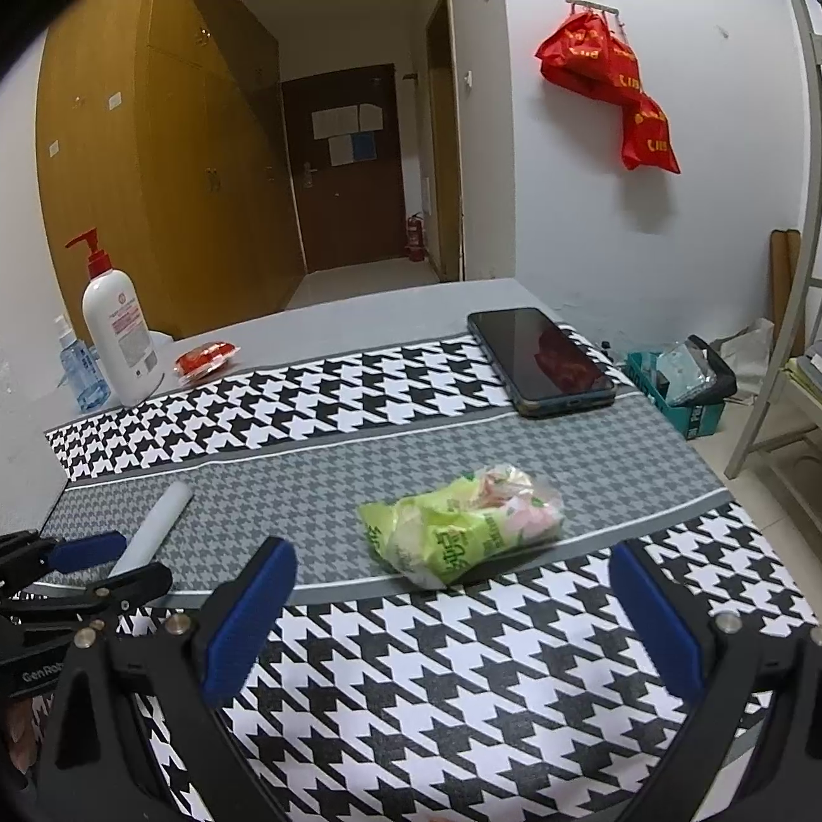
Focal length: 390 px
Q1. Destination is the box @ column 681, row 387. Moving the dark phone @ column 540, row 361 there: closer to the camera or farther from the camera?
A1. Farther

Q2. Would a person carrying the box @ column 681, row 387 over to the crumpled green snack packet @ column 463, row 528 have to move it toward the right or the left side of the photo?
A2. Left

Q3. relative to the camera, is the dark phone @ column 540, row 361 farther or closer than the crumpled green snack packet @ column 463, row 528?
A3. Farther

Q4. which way does the dark phone @ column 540, row 361 need to move to get to the box @ column 681, row 387? left or right?
A4. Right

Q5. In the image, is the crumpled green snack packet @ column 463, row 528 up or down from the box @ column 681, row 387?
A5. Down

Q6. To drag the dark phone @ column 540, row 361 across to the crumpled green snack packet @ column 463, row 528, does it go up or down in the image?
A6. Down

